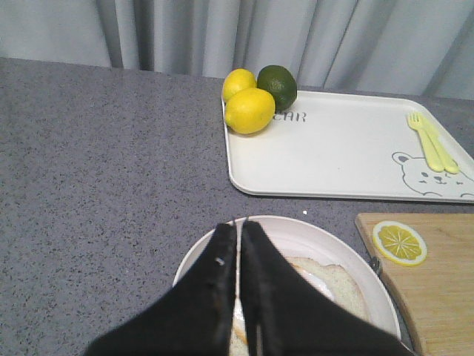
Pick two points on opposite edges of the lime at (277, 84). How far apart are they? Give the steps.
Real size ≈ 7.4 cm
Opposite edges: (263, 67), (292, 102)
Size in pixels = √((292 - 263)² + (102 - 67)²) = 45 px
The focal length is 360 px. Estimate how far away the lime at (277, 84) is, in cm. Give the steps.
Depth = focal length · real size / size in pixels = 360 · 7.4 / 45 = 59.2 cm
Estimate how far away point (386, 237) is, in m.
0.40
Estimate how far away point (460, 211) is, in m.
0.48
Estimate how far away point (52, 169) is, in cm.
44.0
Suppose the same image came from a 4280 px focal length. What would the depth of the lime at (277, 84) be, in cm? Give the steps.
Depth = focal length · real size / size in pixels = 4280 · 7.4 / 45 = 703.8 cm
